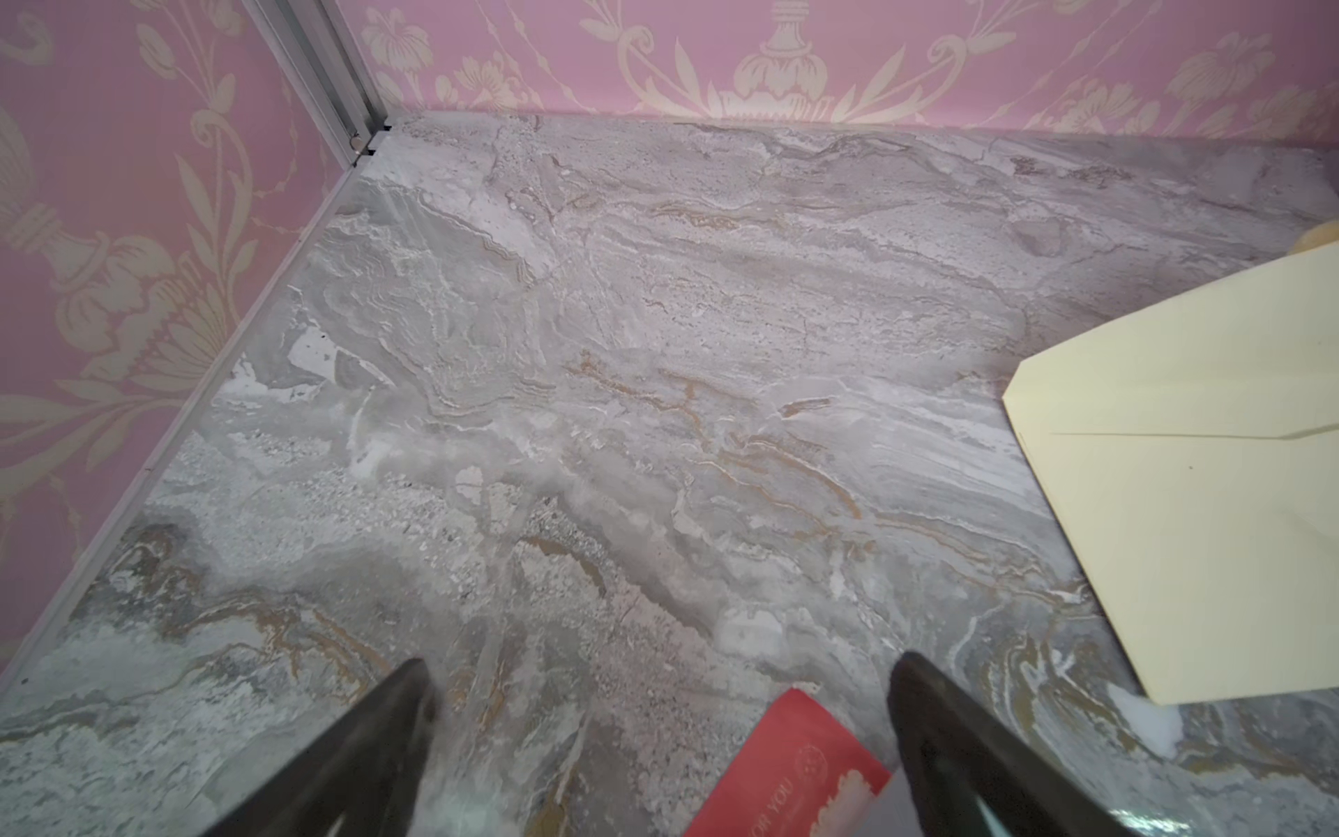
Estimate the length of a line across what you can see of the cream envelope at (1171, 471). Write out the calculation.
Actual span ≈ 14.3 cm
Edge pixels: (1171, 299), (1171, 703)
Span in the image = 703 - 299 = 404 px
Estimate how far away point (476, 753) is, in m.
0.150
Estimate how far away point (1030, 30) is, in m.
0.294
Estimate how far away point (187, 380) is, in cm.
27.1
